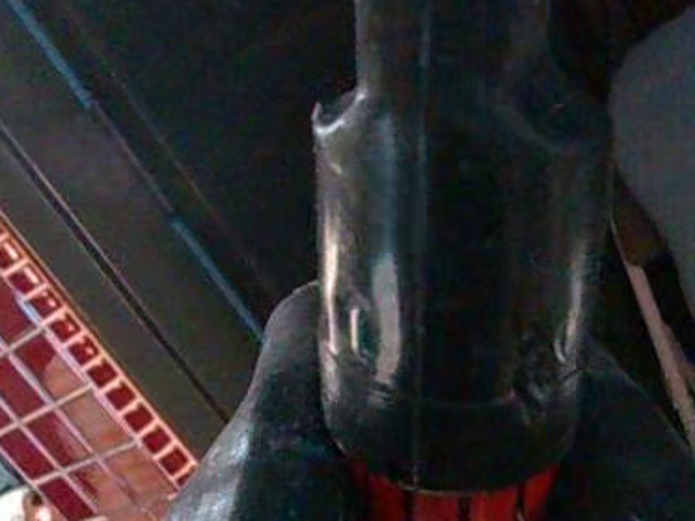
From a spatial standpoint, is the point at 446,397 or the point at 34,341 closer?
the point at 446,397

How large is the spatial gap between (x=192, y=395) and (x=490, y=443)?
520 mm

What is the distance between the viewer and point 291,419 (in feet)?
0.216

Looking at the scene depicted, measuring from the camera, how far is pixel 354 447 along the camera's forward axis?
0.063m

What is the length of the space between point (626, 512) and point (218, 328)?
56.0cm

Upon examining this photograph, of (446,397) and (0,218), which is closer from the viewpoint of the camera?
(446,397)

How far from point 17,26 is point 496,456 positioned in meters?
0.631

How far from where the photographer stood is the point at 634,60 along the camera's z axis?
3.042 ft

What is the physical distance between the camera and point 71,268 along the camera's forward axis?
53.9 cm

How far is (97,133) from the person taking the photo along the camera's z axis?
2.004ft

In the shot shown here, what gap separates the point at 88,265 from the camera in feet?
1.799

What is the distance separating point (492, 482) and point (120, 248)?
54.6 cm

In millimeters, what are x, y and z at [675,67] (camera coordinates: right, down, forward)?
(380, -223, 879)

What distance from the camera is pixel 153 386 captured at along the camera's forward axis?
0.538 m

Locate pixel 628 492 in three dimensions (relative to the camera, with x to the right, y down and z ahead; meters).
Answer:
(0.023, 0.019, 0.061)

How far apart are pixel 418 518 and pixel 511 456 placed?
0.010 metres

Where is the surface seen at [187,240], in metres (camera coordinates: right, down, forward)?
(-0.130, -0.015, 0.625)

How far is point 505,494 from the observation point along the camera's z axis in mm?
63

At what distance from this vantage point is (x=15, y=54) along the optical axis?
586 mm

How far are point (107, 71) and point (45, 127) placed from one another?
79mm
